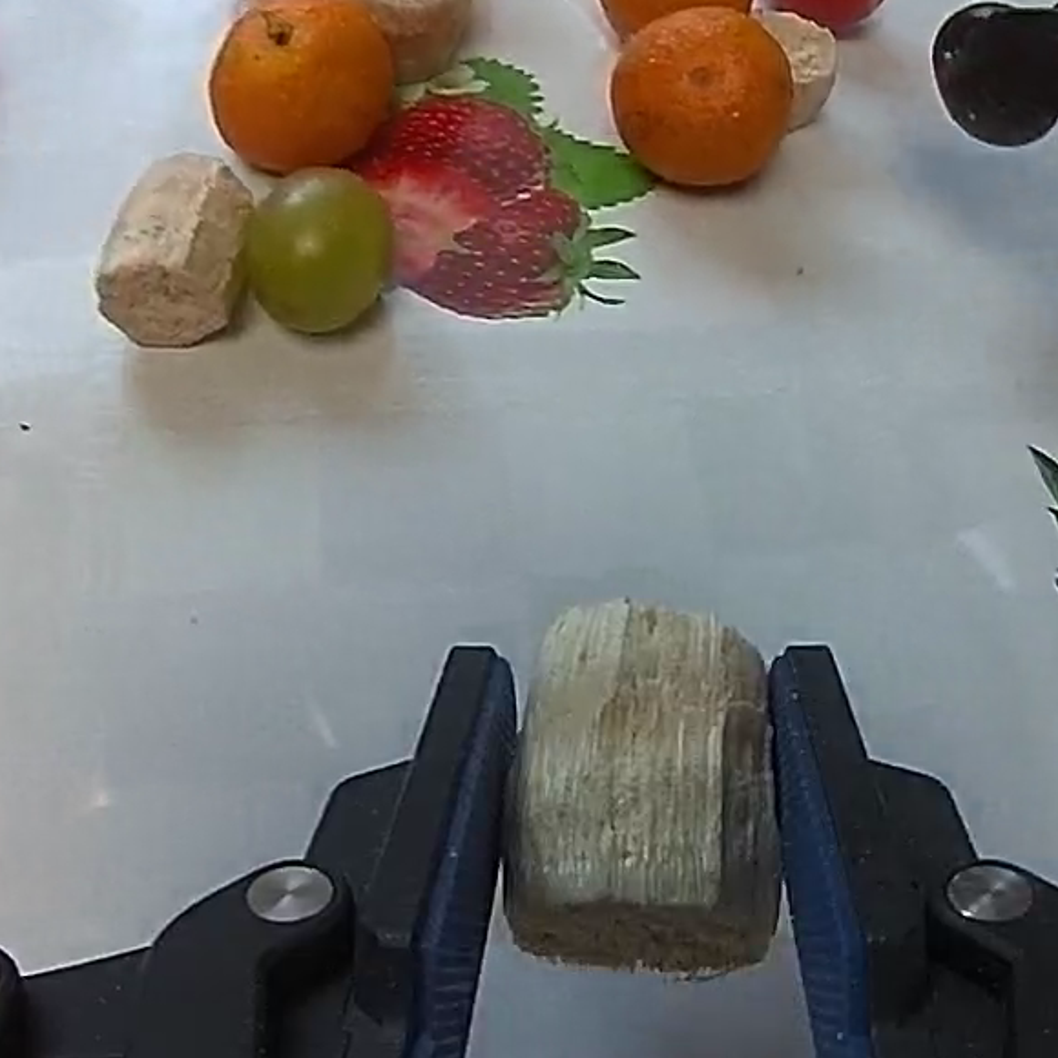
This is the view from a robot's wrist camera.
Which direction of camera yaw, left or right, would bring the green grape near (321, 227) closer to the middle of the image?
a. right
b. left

b.

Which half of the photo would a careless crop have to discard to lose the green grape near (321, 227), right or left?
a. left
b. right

a.

